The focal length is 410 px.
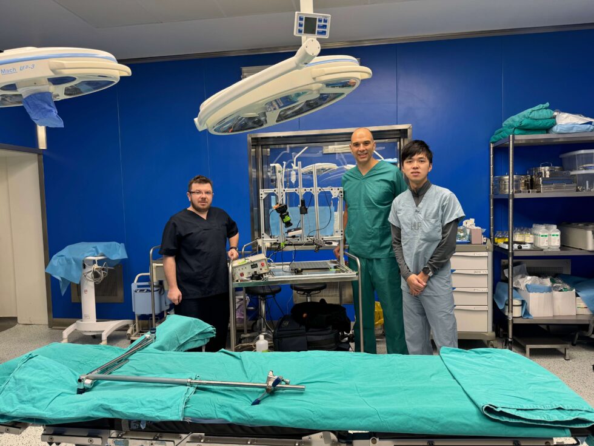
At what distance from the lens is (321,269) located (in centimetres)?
304

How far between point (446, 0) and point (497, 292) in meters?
2.55

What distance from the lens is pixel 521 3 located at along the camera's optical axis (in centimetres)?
324

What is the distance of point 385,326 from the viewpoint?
2928mm

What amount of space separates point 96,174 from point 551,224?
454cm

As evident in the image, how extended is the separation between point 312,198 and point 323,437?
9.77ft

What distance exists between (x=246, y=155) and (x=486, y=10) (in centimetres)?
246

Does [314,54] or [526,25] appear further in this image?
[526,25]

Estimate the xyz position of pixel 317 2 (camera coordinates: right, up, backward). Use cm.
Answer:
(16, 171, -315)

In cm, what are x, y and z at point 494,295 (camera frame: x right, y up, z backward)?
(186, -68, -382)

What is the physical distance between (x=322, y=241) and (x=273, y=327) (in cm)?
155

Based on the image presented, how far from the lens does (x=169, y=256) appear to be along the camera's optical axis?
297cm

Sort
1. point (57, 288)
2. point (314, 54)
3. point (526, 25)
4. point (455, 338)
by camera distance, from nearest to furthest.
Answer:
point (314, 54) < point (455, 338) < point (526, 25) < point (57, 288)

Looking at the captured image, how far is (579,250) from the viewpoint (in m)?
3.40

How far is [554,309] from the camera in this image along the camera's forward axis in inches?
137

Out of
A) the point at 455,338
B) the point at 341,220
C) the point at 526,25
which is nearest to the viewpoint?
the point at 455,338

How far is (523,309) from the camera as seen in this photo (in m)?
3.51

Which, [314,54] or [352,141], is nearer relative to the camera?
[314,54]

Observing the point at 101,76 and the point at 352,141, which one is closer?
the point at 101,76

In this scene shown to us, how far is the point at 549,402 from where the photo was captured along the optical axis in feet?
4.32

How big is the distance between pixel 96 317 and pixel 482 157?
435 cm

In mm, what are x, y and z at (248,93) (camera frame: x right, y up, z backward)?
(-164, 433, -1361)

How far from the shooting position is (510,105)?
12.6 ft
